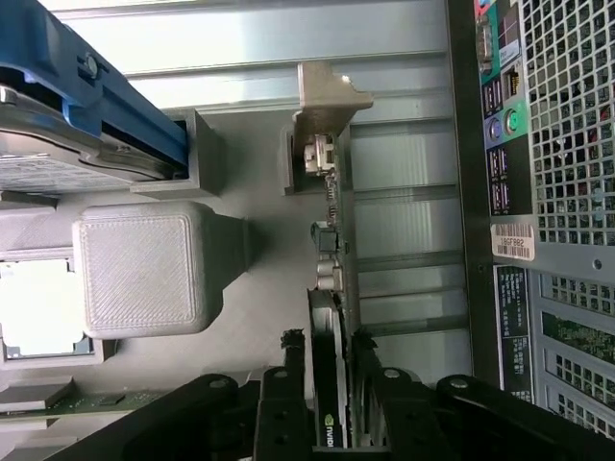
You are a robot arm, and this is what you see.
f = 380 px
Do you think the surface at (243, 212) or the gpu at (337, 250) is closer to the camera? The gpu at (337, 250)
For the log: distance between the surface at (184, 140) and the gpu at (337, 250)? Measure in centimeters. 8.8 centimeters
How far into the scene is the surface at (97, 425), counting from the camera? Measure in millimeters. 218 millimeters
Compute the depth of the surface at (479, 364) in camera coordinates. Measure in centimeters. 21.3 centimeters
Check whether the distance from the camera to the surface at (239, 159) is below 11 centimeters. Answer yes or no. No
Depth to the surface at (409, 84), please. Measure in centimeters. 22.3 centimeters
